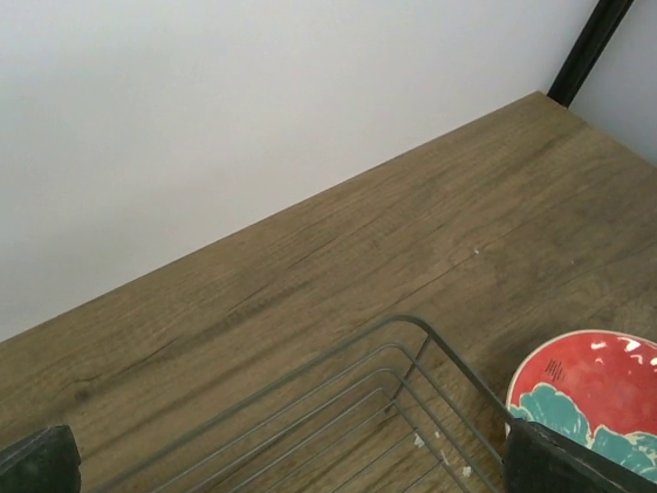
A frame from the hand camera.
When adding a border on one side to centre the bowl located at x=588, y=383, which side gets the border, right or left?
Right
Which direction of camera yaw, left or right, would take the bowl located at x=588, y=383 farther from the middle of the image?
Left
